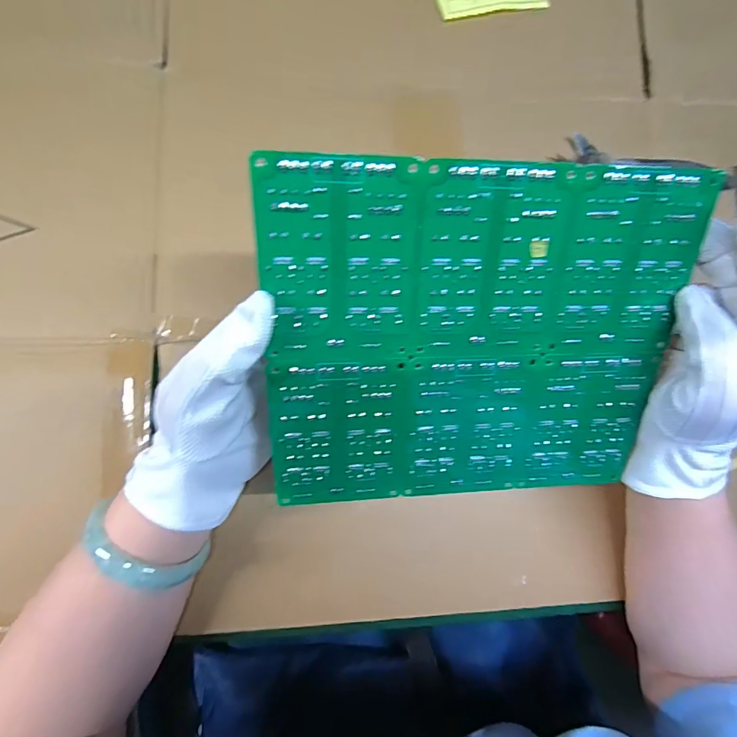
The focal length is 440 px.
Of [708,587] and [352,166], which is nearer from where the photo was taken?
[352,166]

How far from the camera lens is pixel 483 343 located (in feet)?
0.714

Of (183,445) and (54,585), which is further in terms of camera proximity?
(54,585)

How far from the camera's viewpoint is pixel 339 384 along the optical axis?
0.714 ft

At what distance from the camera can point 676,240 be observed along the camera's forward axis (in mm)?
206

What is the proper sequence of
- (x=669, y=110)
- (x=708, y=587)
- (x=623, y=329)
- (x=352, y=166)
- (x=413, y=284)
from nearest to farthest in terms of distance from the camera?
(x=352, y=166) < (x=413, y=284) < (x=623, y=329) < (x=708, y=587) < (x=669, y=110)

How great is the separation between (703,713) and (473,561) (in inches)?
6.31

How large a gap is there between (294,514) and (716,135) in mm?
450

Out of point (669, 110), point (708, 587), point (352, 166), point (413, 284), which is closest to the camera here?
point (352, 166)

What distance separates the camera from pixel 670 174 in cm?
19.3

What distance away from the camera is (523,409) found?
0.778 feet

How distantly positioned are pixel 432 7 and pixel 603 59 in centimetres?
15.5

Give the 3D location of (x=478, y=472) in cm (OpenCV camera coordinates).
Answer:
(6.4, 6.1, 25.2)

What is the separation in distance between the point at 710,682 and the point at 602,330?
265mm

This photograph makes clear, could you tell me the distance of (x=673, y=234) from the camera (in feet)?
0.672

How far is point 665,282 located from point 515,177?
0.097m

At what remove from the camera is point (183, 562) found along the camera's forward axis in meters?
0.255

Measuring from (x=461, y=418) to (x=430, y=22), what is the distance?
0.333 m

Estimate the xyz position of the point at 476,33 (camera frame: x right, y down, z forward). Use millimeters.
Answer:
(90, -278, 367)

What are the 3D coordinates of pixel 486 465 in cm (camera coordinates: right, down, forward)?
(6.8, 5.6, 25.0)

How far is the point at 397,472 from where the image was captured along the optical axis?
0.800 ft

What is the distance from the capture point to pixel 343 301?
201mm
